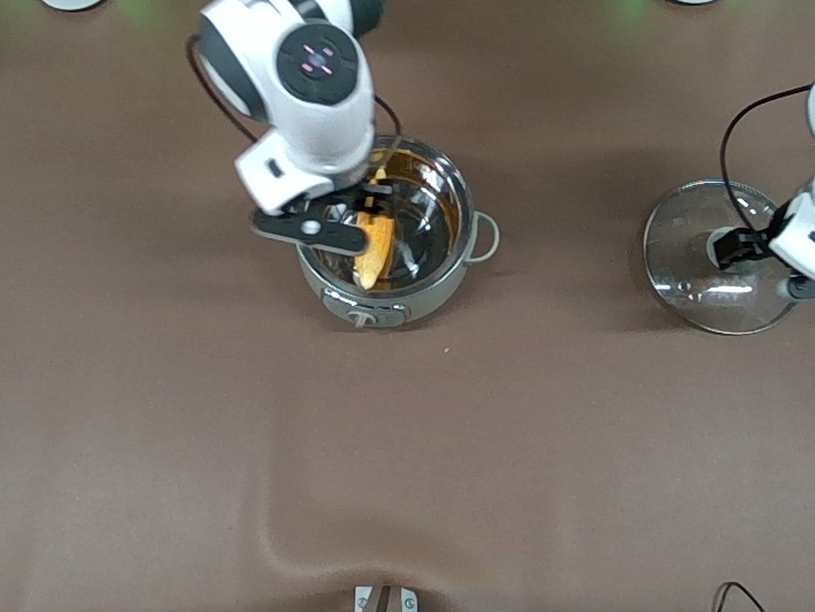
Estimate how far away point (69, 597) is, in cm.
96.5
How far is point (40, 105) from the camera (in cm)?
121.9
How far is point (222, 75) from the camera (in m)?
0.632
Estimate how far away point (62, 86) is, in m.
1.233
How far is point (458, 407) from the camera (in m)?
1.039
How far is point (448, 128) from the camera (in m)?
1.188
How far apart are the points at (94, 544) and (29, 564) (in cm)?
8.4
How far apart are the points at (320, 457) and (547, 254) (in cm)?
43.4
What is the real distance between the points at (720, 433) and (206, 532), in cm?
69.7
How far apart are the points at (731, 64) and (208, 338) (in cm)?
92.2
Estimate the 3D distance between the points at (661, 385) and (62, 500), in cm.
82.5
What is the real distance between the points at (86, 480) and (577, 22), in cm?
101.8
